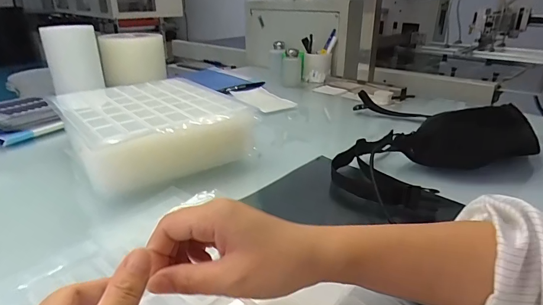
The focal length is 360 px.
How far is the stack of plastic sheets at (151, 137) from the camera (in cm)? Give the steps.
Opposite edges: (71, 144), (254, 114)
True span ~ 30.8 cm
Apparent span = sqrt((254 - 71)**2 + (144 - 114)**2) = 185 px
Depth = focal length * true span / apparent span = 360 * 30.8 / 185 = 59.9 cm
